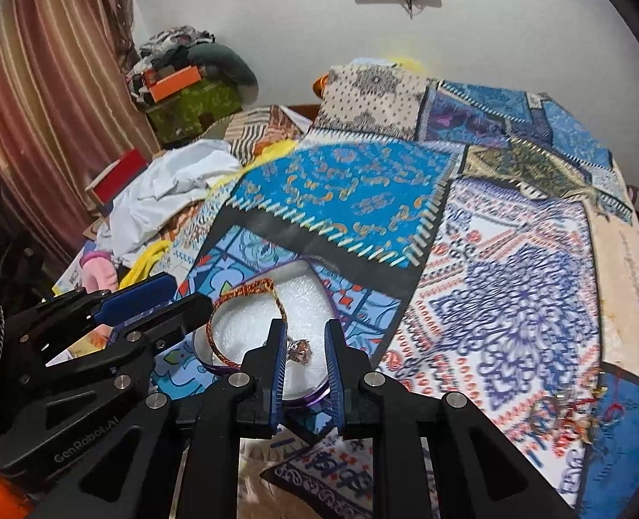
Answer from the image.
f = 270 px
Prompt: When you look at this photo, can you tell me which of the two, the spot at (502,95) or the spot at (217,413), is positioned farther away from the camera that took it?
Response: The spot at (502,95)

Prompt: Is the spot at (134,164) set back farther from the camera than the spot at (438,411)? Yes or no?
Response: Yes

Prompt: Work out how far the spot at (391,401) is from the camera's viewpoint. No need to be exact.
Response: 7 centimetres

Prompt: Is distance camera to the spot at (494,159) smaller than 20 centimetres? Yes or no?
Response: No

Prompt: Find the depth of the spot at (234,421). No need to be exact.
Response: 6 centimetres

